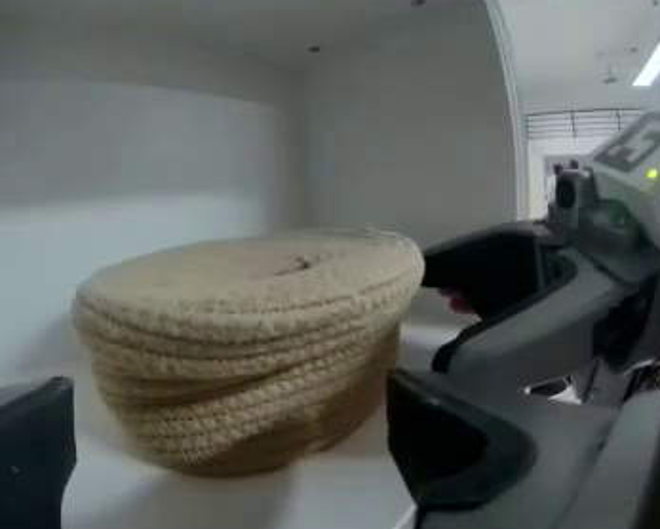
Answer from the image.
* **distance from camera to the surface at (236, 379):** 103 millimeters
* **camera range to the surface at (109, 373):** 92 millimeters
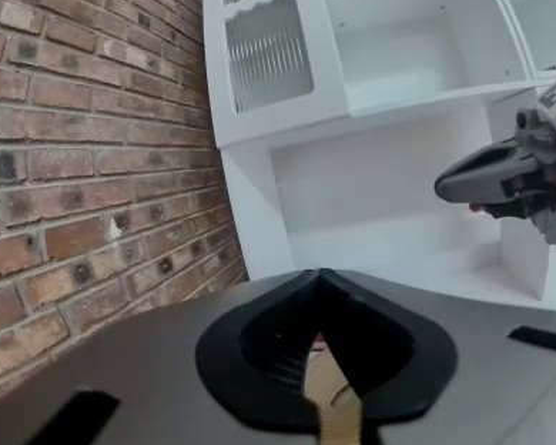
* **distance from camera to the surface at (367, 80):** 500 millimeters
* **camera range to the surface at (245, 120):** 411 millimeters
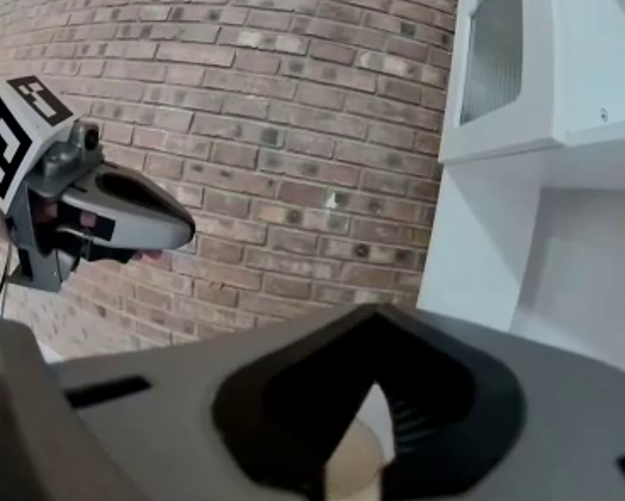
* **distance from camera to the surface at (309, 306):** 669 millimeters
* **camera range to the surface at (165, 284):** 696 millimeters
